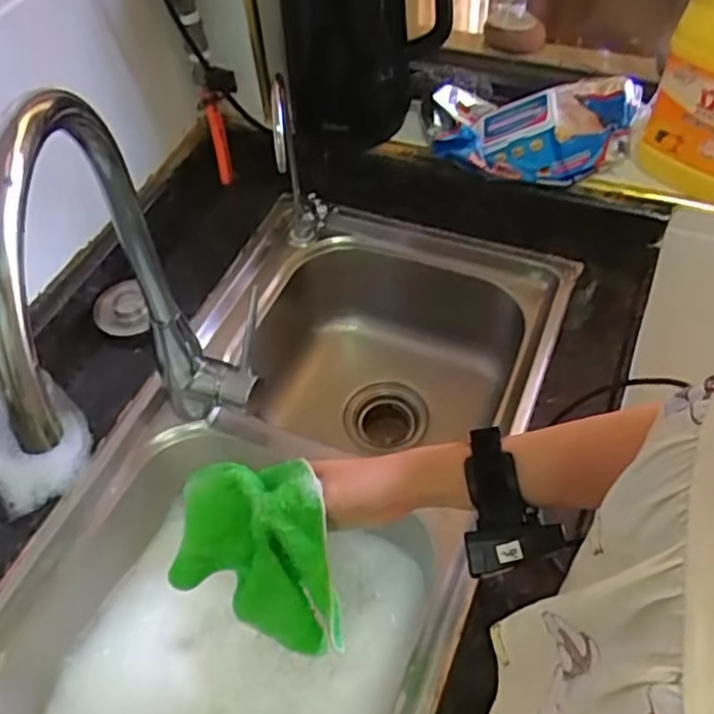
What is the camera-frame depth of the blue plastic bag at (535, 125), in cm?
86.6
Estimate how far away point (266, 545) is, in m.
0.499
